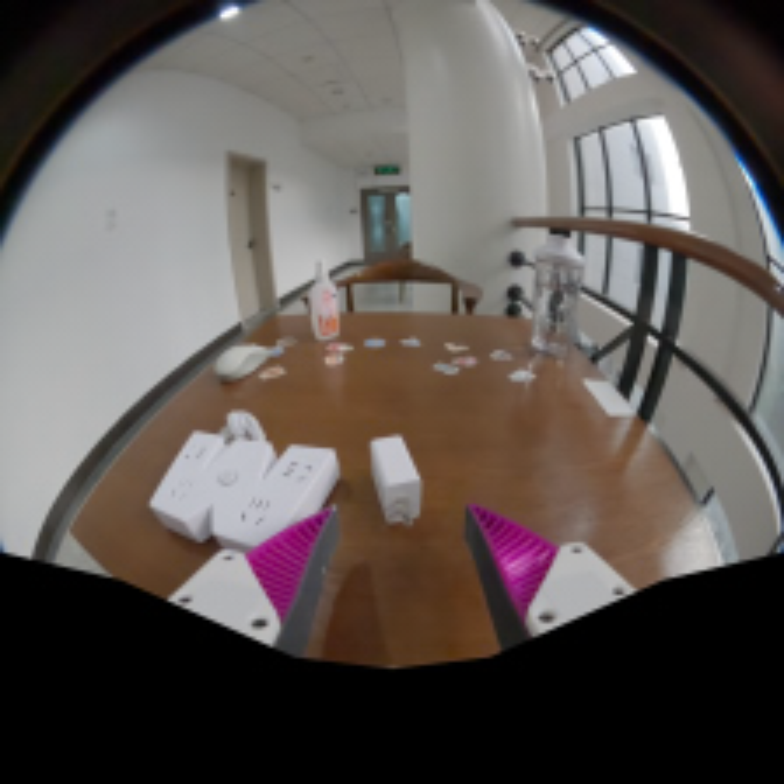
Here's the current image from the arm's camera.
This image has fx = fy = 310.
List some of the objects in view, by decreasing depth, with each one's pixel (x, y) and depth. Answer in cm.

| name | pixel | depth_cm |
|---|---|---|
| wooden chair | [404, 271] | 120.5 |
| white plastic bottle | [323, 302] | 52.1 |
| white computer mouse | [239, 362] | 43.0 |
| clear plastic bottle | [558, 264] | 39.7 |
| white card | [607, 397] | 36.5 |
| white power strip | [208, 470] | 22.2 |
| white power strip | [302, 481] | 21.6 |
| white power adapter | [397, 481] | 19.9 |
| white power strip | [225, 589] | 7.0 |
| white power strip | [579, 582] | 6.7 |

